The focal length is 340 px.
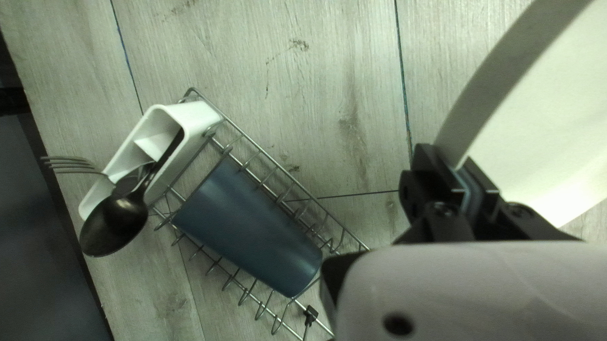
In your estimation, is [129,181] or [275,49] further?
[275,49]

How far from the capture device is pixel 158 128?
1.008 feet

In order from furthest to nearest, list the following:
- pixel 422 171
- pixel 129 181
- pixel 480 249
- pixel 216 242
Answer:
1. pixel 216 242
2. pixel 129 181
3. pixel 422 171
4. pixel 480 249

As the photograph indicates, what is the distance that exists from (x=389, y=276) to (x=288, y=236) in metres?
0.291

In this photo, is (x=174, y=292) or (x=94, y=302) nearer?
(x=174, y=292)

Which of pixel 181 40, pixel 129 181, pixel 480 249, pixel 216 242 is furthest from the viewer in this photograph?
pixel 181 40

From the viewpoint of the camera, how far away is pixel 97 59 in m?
0.402

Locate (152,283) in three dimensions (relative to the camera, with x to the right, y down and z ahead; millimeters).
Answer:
(-210, 160, 481)

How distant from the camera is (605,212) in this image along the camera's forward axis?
35.6 cm

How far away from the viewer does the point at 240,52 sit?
37.2cm

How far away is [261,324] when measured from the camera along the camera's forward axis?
46.7 centimetres

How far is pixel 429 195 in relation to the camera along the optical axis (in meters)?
0.127

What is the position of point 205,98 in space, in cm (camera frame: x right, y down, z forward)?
(-10.9, -8.2, 38.9)

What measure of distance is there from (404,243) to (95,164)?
45.0cm

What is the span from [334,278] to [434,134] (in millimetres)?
300

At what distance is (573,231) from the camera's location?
14.43 inches

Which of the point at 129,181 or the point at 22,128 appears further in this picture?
the point at 22,128

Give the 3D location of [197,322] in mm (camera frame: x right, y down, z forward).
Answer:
(-148, 218, 487)

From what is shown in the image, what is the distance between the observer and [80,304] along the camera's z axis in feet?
1.718

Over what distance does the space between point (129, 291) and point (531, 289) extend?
0.538 m

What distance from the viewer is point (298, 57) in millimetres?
364

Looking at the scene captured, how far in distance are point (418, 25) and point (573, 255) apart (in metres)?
0.308

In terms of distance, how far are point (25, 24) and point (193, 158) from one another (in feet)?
0.844
